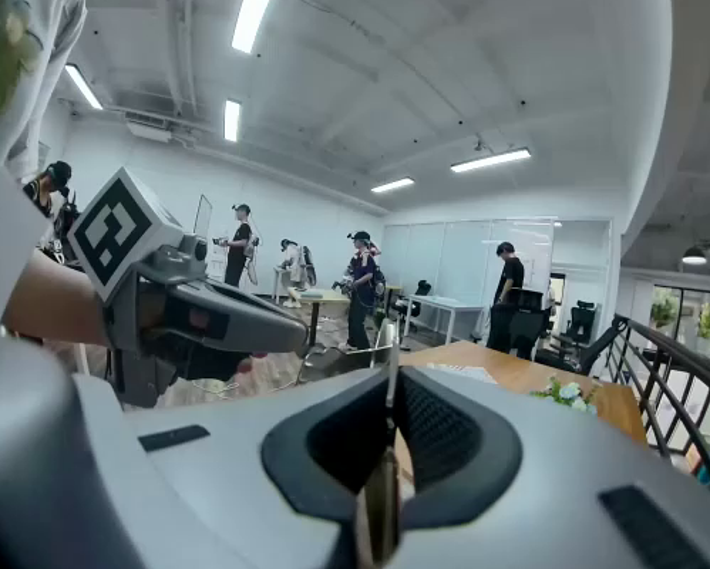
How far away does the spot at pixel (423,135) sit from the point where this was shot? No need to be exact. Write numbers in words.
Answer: eleven feet
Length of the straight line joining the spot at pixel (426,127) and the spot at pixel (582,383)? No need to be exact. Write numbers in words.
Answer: thirteen feet
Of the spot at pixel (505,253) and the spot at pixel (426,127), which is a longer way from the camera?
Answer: the spot at pixel (426,127)
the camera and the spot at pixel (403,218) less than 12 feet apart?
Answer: nope
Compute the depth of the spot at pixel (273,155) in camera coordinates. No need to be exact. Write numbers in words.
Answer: thirteen feet
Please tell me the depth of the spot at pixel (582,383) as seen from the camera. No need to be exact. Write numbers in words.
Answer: two feet
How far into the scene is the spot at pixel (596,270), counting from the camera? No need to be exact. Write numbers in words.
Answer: seven feet
